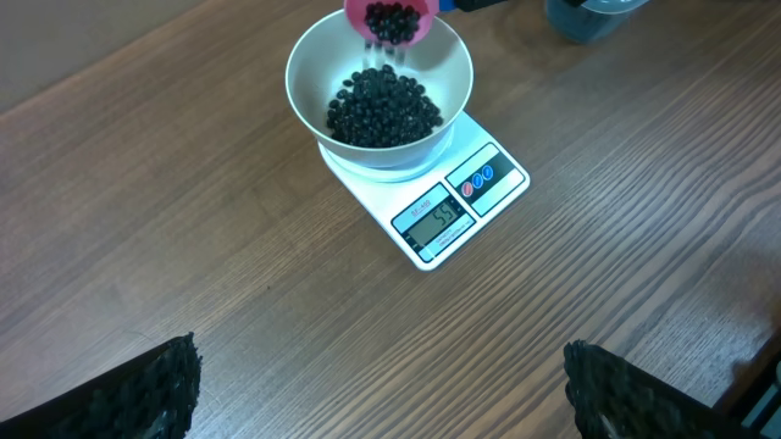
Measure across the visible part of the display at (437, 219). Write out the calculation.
Real size: about 4.9 cm
Opposite edges: (415, 239), (452, 207)
Apparent size = sqrt((452 - 415)^2 + (239 - 207)^2) = 49 px
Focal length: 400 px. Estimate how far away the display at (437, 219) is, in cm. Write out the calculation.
Distance from the camera = focal length * real size / apparent size = 400 * 4.9 / 49 = 40.0 cm
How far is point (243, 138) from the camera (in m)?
0.450
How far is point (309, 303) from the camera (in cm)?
38.4
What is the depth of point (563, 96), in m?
0.464
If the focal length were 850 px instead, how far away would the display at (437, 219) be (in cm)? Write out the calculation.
Distance from the camera = focal length * real size / apparent size = 850 * 4.9 / 49 = 85.0 cm
